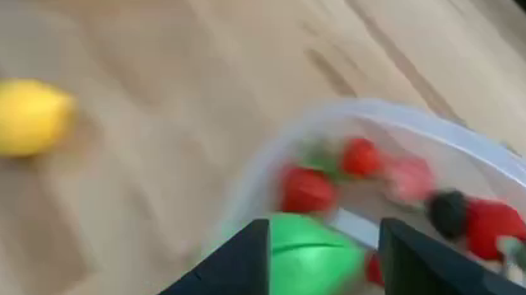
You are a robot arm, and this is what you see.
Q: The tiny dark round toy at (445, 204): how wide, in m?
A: about 0.020 m
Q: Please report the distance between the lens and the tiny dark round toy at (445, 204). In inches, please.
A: about 8.7 in
